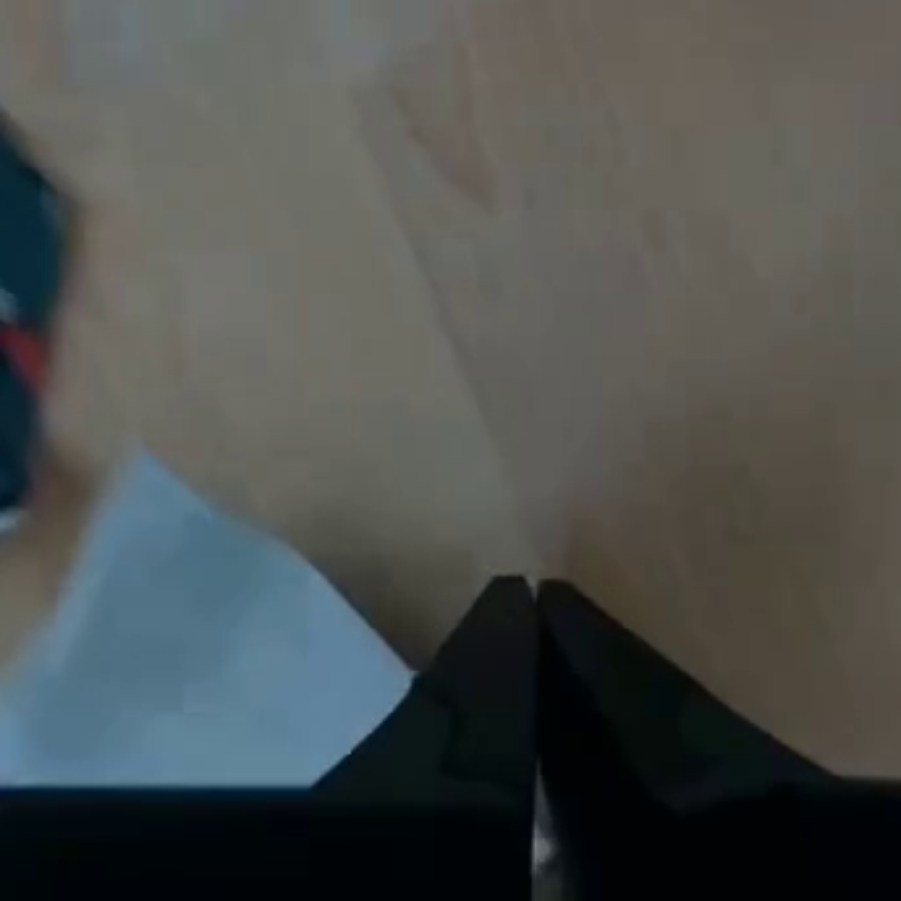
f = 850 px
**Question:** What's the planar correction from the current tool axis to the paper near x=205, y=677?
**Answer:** Shift 5.0cm to the left and 2.1cm down.

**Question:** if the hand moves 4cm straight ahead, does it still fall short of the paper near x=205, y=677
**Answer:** No.

